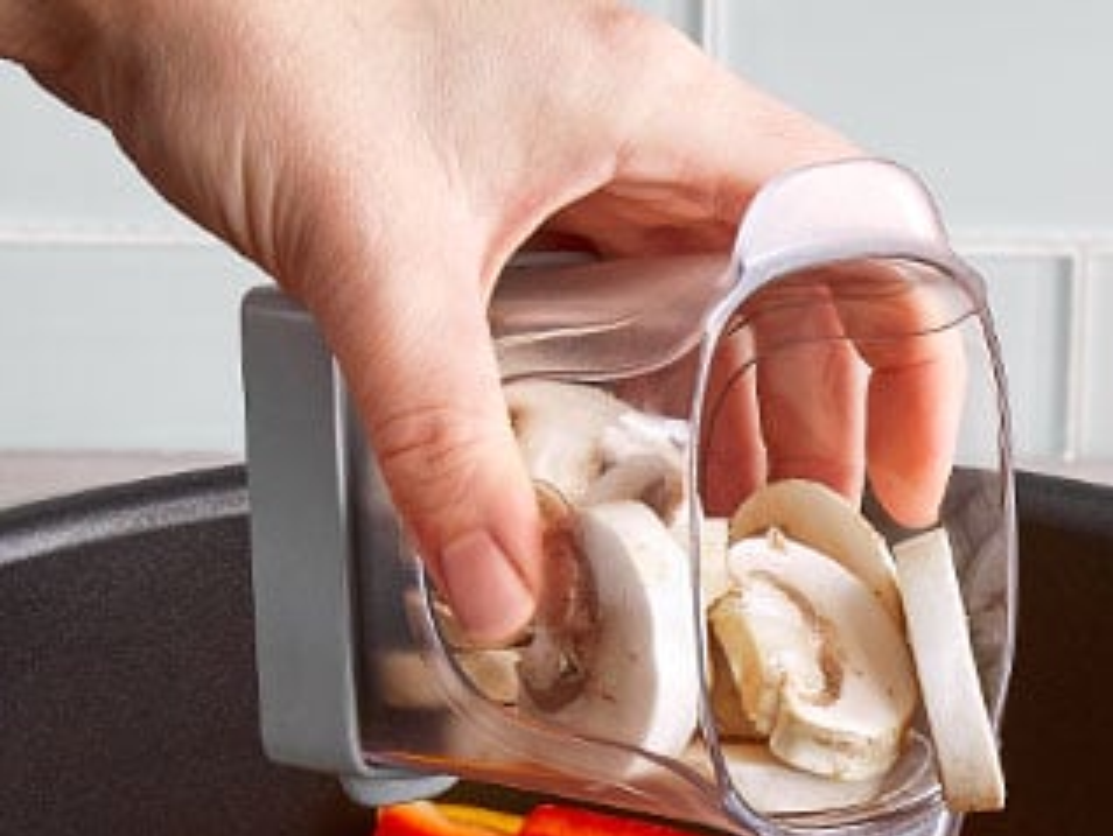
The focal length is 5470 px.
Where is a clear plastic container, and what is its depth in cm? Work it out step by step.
Pixel: (687, 547)
Edges: (260, 610), (1009, 498)
Apparent size = √((1009 − 260)² + (610 − 498)²) = 757 px
Real size ≈ 11.8 cm
Distance from the camera = focal length × real size / apparent size = 5470 × 11.8 / 757 = 85.3 cm
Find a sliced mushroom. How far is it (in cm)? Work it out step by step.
Pixel: (950, 673)
Edges: (918, 536), (978, 809)
Apparent size = √((978 − 918)² + (809 − 536)²) = 280 px
Real size ≈ 4.3 cm
Distance from the camera = focal length × real size / apparent size = 5470 × 4.3 / 280 = 84.0 cm
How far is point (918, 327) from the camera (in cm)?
87.8
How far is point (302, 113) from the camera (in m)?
0.82
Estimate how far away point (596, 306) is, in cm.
85.7
